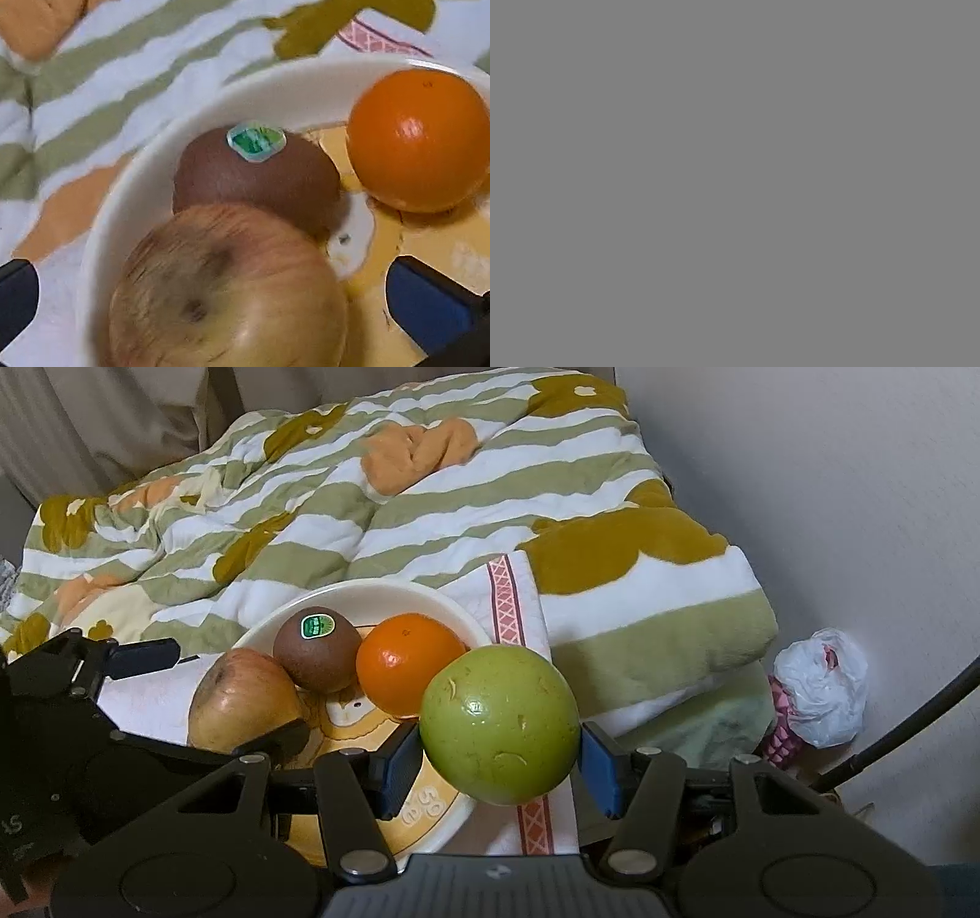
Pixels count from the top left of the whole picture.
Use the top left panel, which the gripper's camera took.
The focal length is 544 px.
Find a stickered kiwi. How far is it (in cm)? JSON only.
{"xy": [257, 176], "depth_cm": 19.1}
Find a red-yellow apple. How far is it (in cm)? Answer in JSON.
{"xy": [228, 332], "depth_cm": 13.4}
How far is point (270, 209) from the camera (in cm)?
19.0
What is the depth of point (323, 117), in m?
0.24
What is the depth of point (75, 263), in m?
0.25
